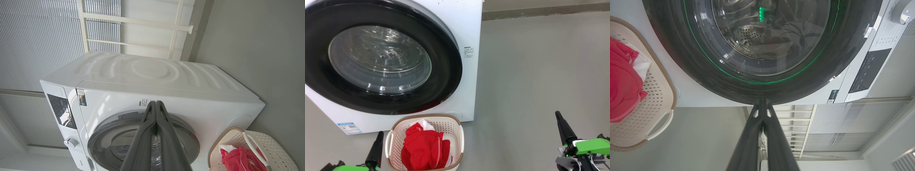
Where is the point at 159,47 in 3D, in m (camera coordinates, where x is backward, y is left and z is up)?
(-1.271, -0.075, 0.526)

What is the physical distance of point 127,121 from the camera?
403 millimetres

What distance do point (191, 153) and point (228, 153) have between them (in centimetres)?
15.1

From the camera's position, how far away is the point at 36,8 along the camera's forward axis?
1009 mm

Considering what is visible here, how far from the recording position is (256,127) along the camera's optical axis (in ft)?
1.623

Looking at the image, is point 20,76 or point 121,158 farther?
point 20,76

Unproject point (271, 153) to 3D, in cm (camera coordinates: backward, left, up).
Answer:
(-32.5, -34.7, -16.7)

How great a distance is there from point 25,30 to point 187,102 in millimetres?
1729

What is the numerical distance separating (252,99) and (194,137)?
264mm

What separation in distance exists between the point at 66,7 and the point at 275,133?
1.656 m

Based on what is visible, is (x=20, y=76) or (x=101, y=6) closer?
(x=101, y=6)

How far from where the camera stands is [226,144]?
1.712 feet

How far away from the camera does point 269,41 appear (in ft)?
1.496

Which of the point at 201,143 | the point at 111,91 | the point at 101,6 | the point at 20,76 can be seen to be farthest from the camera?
the point at 20,76

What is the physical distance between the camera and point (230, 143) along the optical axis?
514 millimetres

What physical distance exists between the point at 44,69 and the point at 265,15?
6.362 feet

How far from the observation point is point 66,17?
3.489ft

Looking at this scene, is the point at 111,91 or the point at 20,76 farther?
the point at 20,76

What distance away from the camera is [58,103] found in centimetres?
40.3

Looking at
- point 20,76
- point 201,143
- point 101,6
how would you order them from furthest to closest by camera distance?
point 20,76
point 101,6
point 201,143

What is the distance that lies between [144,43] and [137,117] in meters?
1.073

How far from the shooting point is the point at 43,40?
3.838ft

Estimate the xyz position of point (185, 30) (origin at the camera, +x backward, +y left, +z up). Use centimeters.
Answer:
(-113.8, -32.9, 64.0)
